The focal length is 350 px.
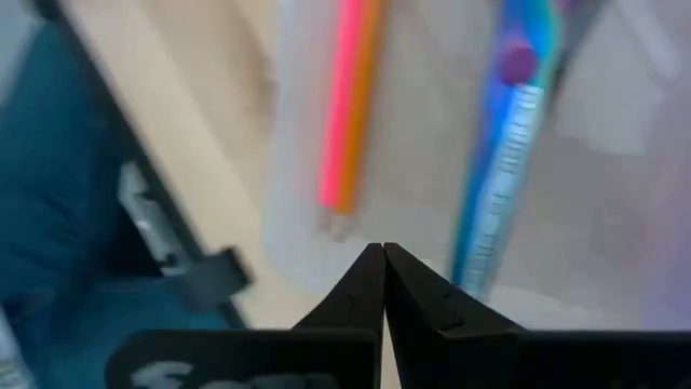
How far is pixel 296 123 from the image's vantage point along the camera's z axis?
155 mm

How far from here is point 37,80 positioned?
444mm

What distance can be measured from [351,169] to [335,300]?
0.086 metres

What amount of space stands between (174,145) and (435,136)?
0.136 meters

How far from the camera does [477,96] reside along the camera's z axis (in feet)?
0.405

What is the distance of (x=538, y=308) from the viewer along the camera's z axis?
0.441 ft

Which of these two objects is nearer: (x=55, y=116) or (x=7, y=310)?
(x=55, y=116)

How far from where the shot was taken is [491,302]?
0.141 meters

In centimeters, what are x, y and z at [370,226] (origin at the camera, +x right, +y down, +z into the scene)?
(1.1, 1.3, 15.3)

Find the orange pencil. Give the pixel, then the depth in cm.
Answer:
(351, 108), 13.9 cm

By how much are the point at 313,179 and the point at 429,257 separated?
0.200ft

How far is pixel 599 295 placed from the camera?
0.124 m

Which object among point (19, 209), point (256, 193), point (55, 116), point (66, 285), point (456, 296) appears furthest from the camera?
point (66, 285)

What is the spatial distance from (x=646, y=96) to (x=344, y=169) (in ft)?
0.337

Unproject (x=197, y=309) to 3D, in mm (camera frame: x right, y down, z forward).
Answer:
(-88, 67, 204)

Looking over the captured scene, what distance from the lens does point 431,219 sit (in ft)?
0.466

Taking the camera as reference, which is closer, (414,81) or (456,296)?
(456,296)

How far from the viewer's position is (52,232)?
52.4cm
